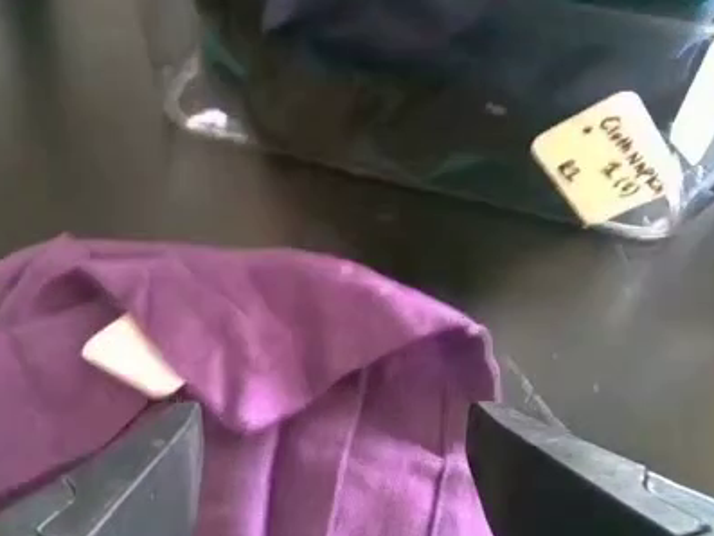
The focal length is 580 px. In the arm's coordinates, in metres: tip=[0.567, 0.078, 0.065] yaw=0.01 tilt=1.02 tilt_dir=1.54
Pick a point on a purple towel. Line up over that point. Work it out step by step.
Purple towel: at (243, 414)
Spot straight below the gripper: (325, 480)
Gap right in the image ~ -0.019 m
Gap up in the image ~ 0.010 m
Image right, in the arm's axes = (cos(yaw), sin(yaw)) = (cos(0.01), sin(0.01)) = (1.000, 0.010)
Image up, in the arm's axes = (-sin(yaw), cos(yaw)) = (-0.010, 1.000)
Move = gap right * image right + gap up * image up = -0.019 * (1.000, 0.010) + 0.010 * (-0.010, 1.000) = (-0.019, 0.010) m
New position = tip + move = (0.567, 0.078) + (-0.019, 0.010) = (0.548, 0.088) m
Distance to move = sqrt((-0.019)**2 + 0.010**2) = 0.021 m
Lined up already (within 0.02 m)? 0.021 >= 0.02, so no
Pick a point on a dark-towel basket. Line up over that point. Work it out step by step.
Dark-towel basket: at (457, 90)
Spot straight below the gripper: (325, 480)
Gap right in the image ~ 0.048 m
Gap up in the image ~ 0.135 m
Image right, in the arm's axes = (cos(yaw), sin(yaw)) = (cos(0.01), sin(0.01)) = (1.000, 0.010)
Image up, in the arm's axes = (-sin(yaw), cos(yaw)) = (-0.010, 1.000)
Move = gap right * image right + gap up * image up = 0.048 * (1.000, 0.010) + 0.135 * (-0.010, 1.000) = (0.047, 0.135) m
New position = tip + move = (0.567, 0.078) + (0.047, 0.135) = (0.614, 0.213) m
Distance to move = sqrt(0.047**2 + 0.135**2) = 0.143 m
Lined up already (within 0.02 m)? 0.143 >= 0.02, so no
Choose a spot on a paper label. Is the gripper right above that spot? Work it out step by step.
Paper label: at (610, 151)
Spot straight below the gripper: (325, 480)
Gap right in the image ~ 0.102 m
Gap up in the image ~ 0.118 m
Image right, in the arm's axes = (cos(yaw), sin(yaw)) = (cos(0.01), sin(0.01)) = (1.000, 0.010)
Image up, in the arm's axes = (-sin(yaw), cos(yaw)) = (-0.010, 1.000)
Move = gap right * image right + gap up * image up = 0.102 * (1.000, 0.010) + 0.118 * (-0.010, 1.000) = (0.101, 0.119) m
New position = tip + move = (0.567, 0.078) + (0.101, 0.119) = (0.668, 0.197) m
Distance to move = sqrt(0.101**2 + 0.119**2) = 0.156 m
Lined up (within 0.02 m)? 0.156 >= 0.02, so no
